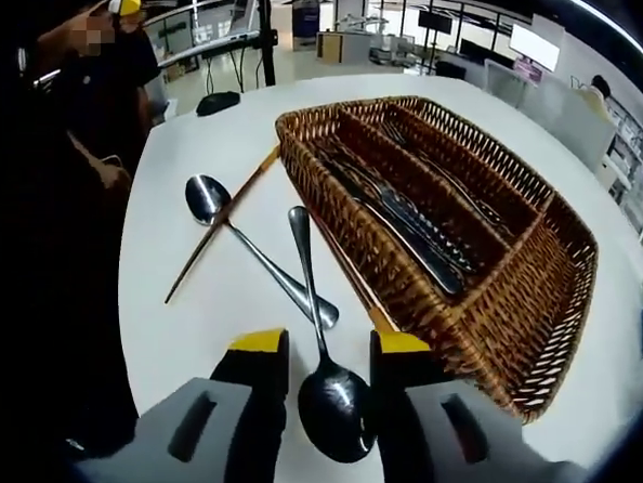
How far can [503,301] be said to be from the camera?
144 millimetres

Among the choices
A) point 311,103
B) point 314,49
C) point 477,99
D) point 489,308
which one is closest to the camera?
point 489,308

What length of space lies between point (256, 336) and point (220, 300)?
64mm

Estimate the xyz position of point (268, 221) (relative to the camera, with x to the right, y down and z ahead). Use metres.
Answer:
(-0.047, -0.018, 0.202)

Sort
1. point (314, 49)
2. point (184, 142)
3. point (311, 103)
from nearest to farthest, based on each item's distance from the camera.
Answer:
point (184, 142) → point (311, 103) → point (314, 49)

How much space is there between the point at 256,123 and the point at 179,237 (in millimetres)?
237

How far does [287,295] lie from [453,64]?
4825mm

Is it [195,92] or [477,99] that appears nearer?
[477,99]

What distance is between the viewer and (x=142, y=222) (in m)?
0.207

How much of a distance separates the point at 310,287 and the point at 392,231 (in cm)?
8.4

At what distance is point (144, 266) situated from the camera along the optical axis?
172mm

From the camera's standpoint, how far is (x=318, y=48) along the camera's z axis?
12.899 feet

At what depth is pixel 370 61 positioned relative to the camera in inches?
156.83

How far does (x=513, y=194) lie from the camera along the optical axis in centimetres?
16.8

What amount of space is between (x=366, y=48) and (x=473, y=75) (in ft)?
7.901

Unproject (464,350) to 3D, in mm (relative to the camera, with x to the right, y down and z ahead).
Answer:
(72, 57, 90)

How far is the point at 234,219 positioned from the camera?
7.98 inches

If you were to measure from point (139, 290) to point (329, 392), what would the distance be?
0.594ft

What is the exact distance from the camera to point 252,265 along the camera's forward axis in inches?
6.77

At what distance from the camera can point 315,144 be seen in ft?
0.884

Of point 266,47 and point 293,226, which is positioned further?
point 266,47

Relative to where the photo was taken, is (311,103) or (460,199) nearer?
(460,199)

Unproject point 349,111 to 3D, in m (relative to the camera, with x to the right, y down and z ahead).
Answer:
(0.036, -0.171, 0.264)
